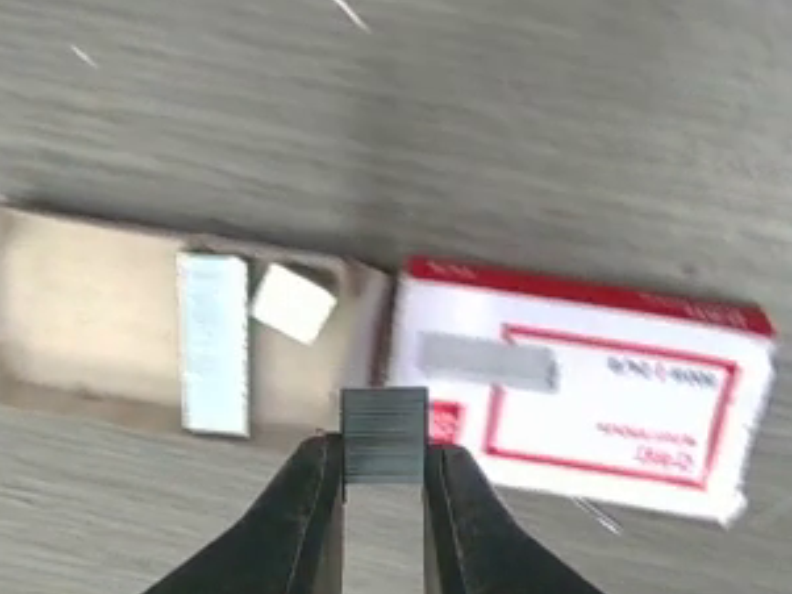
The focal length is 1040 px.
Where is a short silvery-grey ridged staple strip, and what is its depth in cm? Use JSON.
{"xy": [380, 419], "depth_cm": 15.0}
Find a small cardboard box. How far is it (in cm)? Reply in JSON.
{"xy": [590, 392], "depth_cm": 19.1}
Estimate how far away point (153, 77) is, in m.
0.189
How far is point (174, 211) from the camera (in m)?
0.197
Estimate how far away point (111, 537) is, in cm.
22.4
